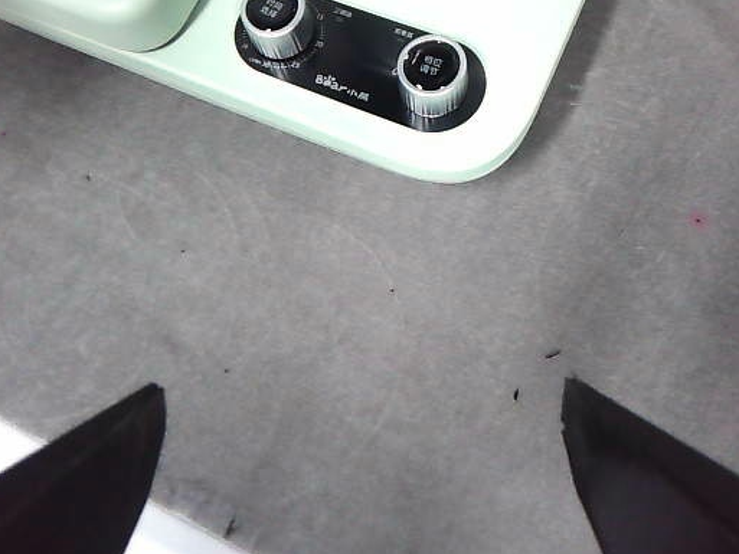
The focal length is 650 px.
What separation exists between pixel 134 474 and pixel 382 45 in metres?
0.267

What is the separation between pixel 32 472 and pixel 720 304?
0.333 m

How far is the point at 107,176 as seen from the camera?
39.3cm

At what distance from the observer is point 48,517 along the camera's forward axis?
0.085 m

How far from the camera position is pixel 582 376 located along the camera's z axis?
0.335 meters

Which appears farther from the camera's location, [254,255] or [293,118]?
[254,255]

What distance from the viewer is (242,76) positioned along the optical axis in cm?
33.2

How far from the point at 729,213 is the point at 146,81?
0.347 meters

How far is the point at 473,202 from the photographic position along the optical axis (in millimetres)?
362

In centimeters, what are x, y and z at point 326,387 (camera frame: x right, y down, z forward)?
(-2.3, 5.9, 35.0)

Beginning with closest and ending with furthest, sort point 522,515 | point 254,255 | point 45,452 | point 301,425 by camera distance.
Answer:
point 45,452 → point 522,515 → point 301,425 → point 254,255

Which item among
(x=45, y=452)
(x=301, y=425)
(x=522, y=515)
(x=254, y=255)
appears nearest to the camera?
(x=45, y=452)

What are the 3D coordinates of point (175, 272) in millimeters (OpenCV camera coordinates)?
(-112, -3, 374)

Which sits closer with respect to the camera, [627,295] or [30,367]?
[627,295]

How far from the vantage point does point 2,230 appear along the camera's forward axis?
39.4 cm

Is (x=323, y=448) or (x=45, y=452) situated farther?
(x=323, y=448)

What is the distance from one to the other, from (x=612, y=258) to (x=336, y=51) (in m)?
0.181

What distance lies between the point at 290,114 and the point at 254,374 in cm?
14.1

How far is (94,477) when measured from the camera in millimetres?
96

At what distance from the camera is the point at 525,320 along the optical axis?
34.5 cm

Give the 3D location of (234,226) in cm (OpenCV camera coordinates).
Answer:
(-7.9, -2.9, 37.6)

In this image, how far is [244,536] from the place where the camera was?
0.338 metres
